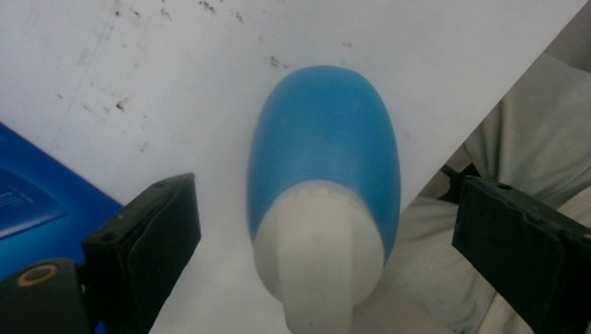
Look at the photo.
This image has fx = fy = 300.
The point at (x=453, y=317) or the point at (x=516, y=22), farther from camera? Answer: the point at (x=453, y=317)
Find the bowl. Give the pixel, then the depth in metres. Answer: no bowl in this image
